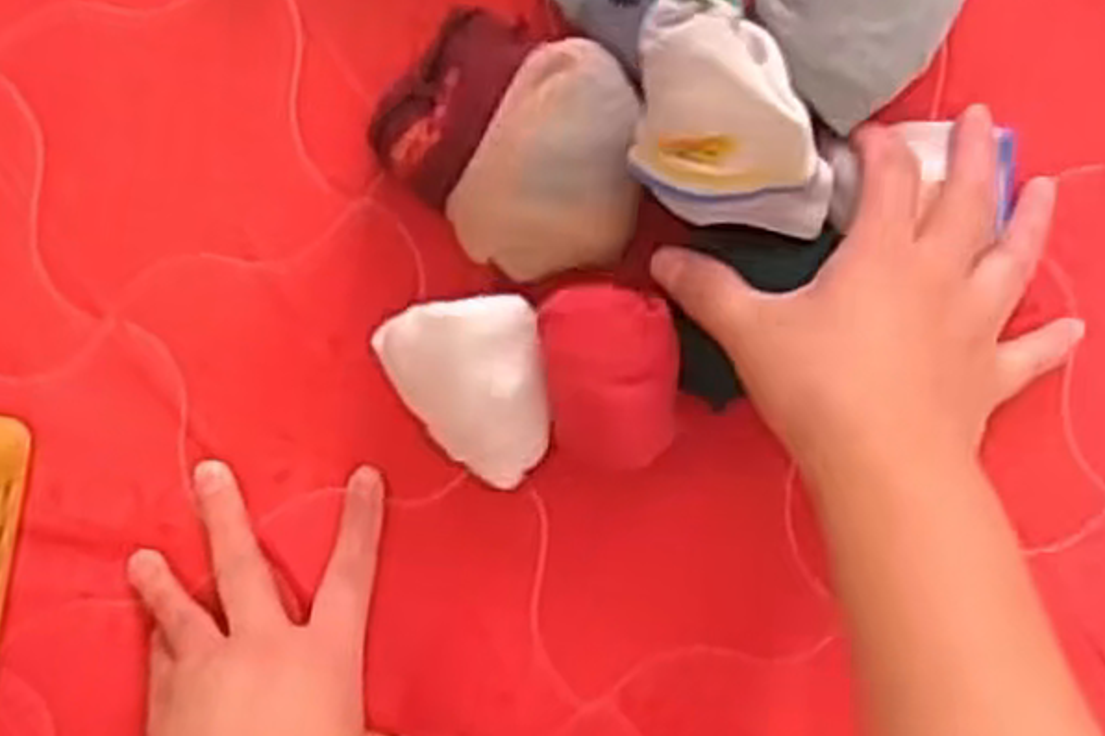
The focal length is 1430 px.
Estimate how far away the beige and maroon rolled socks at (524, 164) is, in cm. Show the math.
Edge pixels: (507, 18), (507, 283)
Physical size: about 9.8 cm
Size in the image = 283 - 18 = 265 px
Distance = focal length * physical size / size in the image = 1430 * 9.8 / 265 = 52.9 cm
